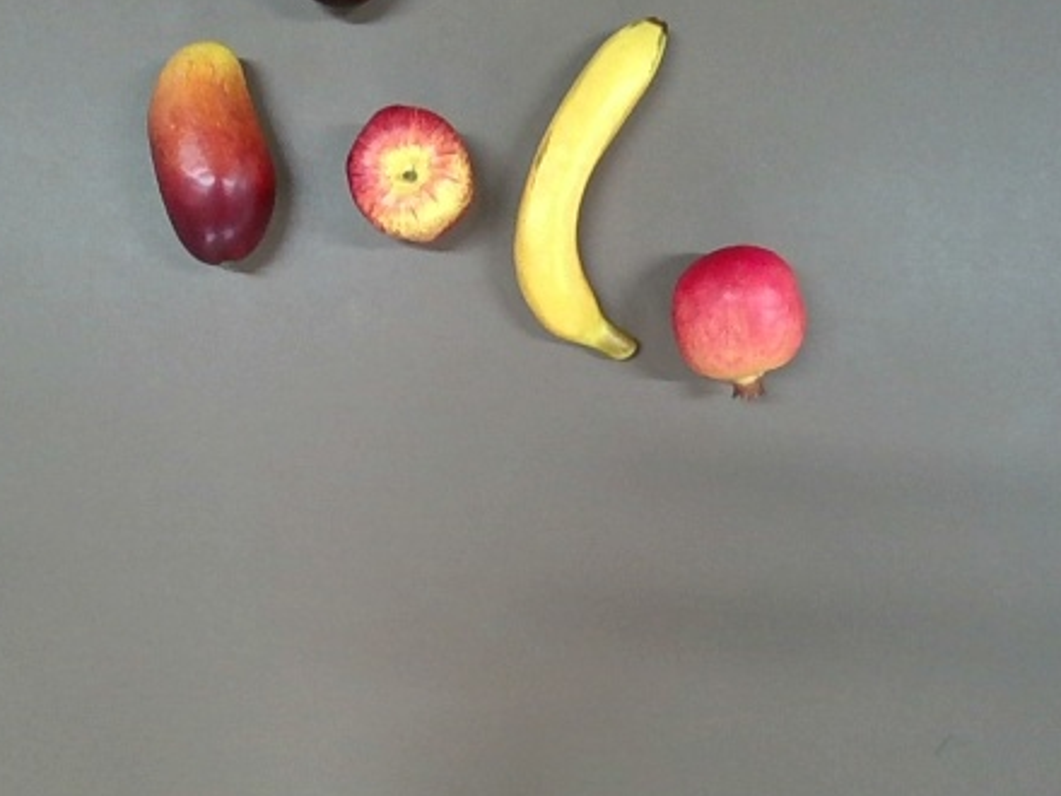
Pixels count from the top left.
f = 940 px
(1) If the camera photo were rotated 360 degrees, which side of the apple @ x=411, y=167 would the banana appear on: left or right?
Solution: Right.
(2) If this photo were flipped top-to-bottom, would the banana appear to the left or right of the apple?
Solution: Right.
